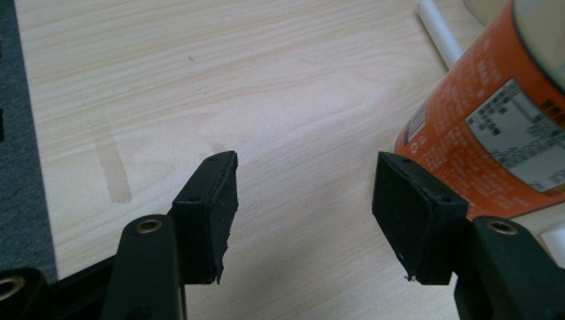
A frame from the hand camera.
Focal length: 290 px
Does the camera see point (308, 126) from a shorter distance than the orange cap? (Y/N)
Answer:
No orange cap in view.
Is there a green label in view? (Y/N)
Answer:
N.
distance point (524, 148) and the orange label @ (492, 126)
Answer in centimeters.
Answer:
0.9 cm.
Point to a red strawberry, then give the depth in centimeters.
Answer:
Red strawberry not visible.
Check: the white straw nearer than 13 cm to camera? (Y/N)
Answer:
N.
